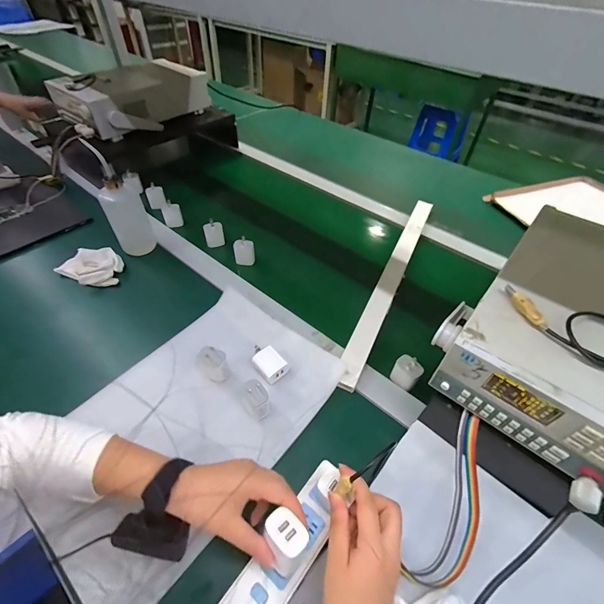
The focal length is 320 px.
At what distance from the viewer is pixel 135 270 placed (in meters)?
0.669

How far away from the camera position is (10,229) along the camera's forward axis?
73.0 cm

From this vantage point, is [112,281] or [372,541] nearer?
[372,541]

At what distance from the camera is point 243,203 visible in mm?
1089

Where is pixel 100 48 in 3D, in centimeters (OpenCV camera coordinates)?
(-127.7, -160.3, 205.1)

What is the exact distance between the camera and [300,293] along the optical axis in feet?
2.531

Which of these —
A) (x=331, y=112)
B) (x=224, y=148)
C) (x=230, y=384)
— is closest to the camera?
(x=230, y=384)

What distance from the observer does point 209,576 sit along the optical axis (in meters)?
0.360

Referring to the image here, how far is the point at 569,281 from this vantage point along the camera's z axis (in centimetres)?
36.8

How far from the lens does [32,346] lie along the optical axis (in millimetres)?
591

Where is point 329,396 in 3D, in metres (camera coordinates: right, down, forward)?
(0.042, 0.144, 0.493)

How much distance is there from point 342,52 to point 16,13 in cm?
191.8

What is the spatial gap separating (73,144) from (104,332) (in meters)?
0.541

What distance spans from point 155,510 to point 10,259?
0.642 meters

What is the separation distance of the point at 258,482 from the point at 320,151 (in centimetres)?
125.0

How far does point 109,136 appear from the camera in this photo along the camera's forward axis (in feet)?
2.639

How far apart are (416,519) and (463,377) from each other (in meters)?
0.196

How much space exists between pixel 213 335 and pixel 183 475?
24.9 cm

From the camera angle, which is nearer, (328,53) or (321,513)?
(321,513)

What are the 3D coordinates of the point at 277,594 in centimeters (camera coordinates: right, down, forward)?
(-2.5, 29.6, 32.9)

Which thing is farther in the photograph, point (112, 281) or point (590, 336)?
point (112, 281)

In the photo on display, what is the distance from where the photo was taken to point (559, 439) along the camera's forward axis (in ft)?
1.019

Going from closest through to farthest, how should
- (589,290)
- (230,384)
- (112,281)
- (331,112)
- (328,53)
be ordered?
(589,290) → (230,384) → (112,281) → (328,53) → (331,112)
